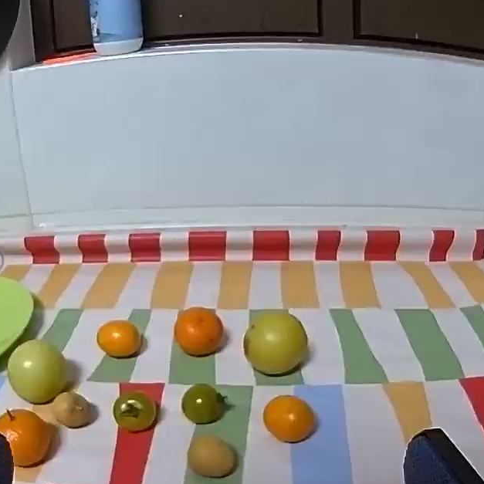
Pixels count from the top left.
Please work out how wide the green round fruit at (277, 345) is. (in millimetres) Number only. 50
